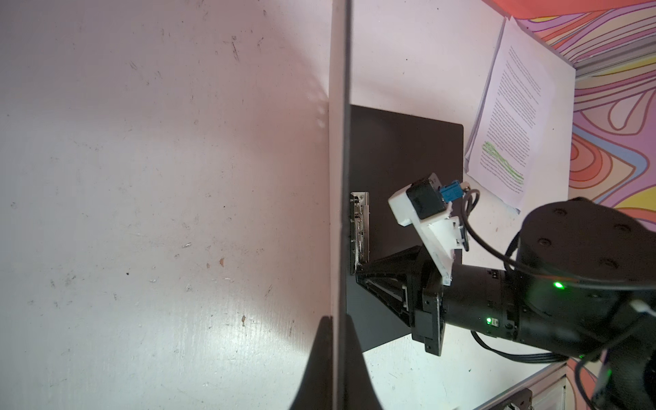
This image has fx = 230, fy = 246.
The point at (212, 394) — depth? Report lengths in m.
I'd say 0.230 metres.
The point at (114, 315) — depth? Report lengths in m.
I'd say 0.194 metres.
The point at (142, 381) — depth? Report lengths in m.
I'd say 0.204 metres.
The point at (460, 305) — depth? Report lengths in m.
I'd say 0.210 metres.
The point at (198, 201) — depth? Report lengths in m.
I'd say 0.218 metres.
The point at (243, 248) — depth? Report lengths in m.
I'd say 0.238 metres.
